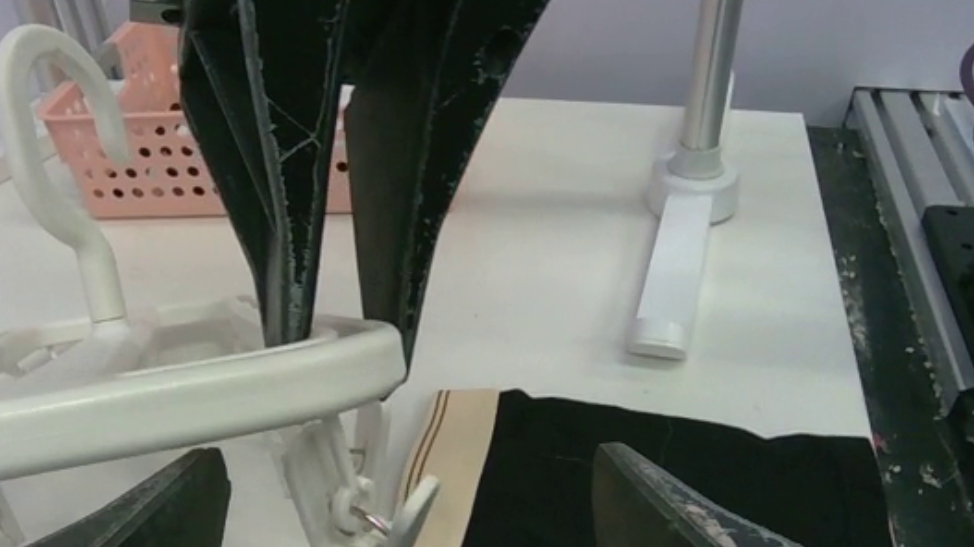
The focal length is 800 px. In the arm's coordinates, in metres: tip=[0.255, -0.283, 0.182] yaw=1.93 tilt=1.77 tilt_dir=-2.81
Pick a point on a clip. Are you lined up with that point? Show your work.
Clip: pixel (372, 534)
Going straight down, the gripper lands: below the image
Gap right in the image ≈ -0.010 m
Gap up in the image ≈ 0.004 m
Image right, in the arm's axes = (cos(yaw), sin(yaw)) = (cos(1.93), sin(1.93)) = (-0.352, 0.936)
Image up, in the arm's axes = (-sin(yaw), cos(yaw)) = (-0.936, -0.352)
Move = gap right × image right + gap up × image up = -0.010 × (-0.352, 0.936) + 0.004 × (-0.936, -0.352) = (0.000, -0.011) m
Goal = tip + move = (0.255, -0.283) + (0.000, -0.011) = (0.255, -0.294) m
Length of the move = √(0.000² + (-0.011)²) = 0.011 m
Lined up (within 0.02 m)? 0.011 < 0.02, so yes
